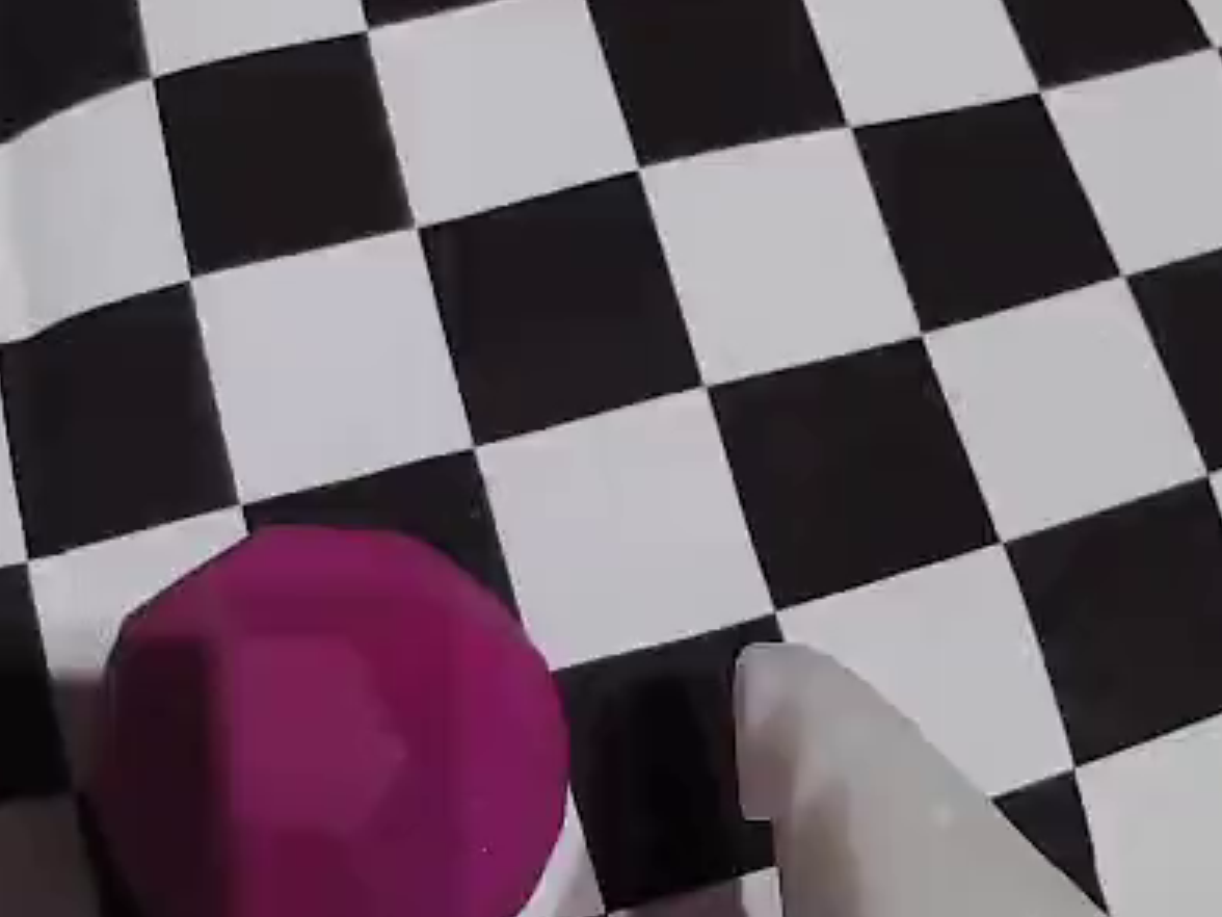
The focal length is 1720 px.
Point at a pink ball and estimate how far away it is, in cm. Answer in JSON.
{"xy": [328, 784], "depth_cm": 10.3}
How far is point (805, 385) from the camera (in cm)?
14.5
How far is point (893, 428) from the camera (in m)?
0.14
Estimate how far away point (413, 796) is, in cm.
10.5
